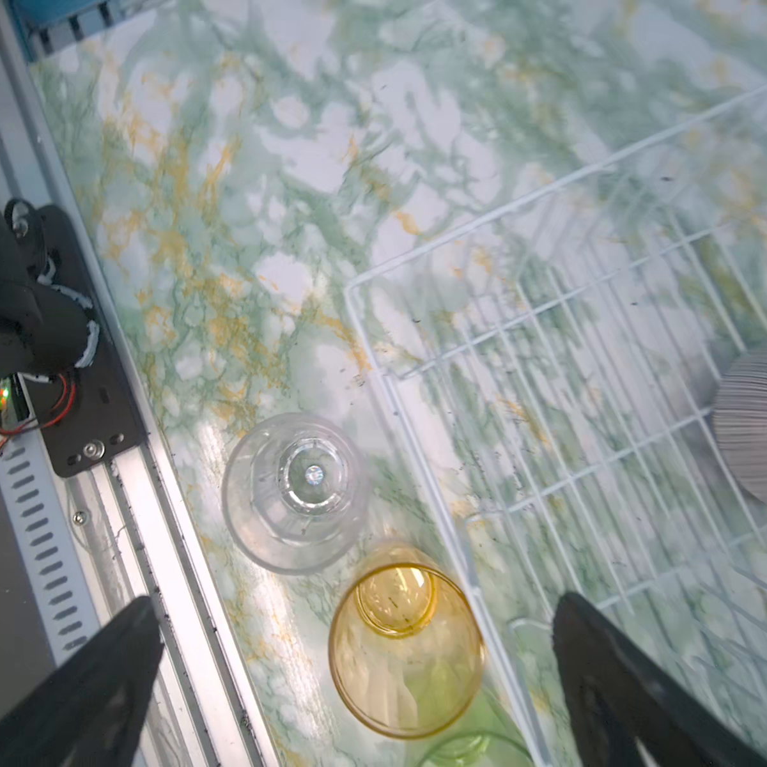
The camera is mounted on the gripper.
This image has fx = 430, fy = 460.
Projected onto the approach axis, the distance from the fingertips to the dish rack near (553, 333) comes to twenty-five centimetres.
Projected onto the approach axis, the distance from the fingertips to the striped ribbed bowl near (762, 438) comes to sixteen centimetres.
From the hand's current position, the striped ribbed bowl near (762, 438) is to the right.
